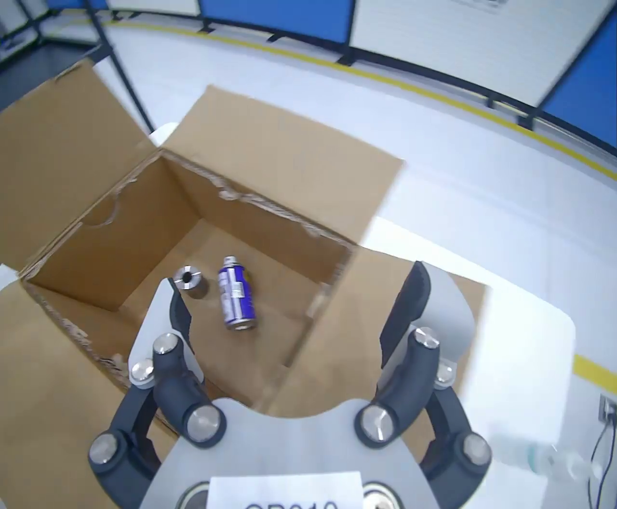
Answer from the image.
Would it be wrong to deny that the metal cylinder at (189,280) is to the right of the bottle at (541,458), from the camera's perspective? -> no
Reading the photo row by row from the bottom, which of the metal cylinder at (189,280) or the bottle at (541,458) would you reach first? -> the bottle
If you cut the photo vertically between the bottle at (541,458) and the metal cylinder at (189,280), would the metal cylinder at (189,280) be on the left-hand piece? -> yes
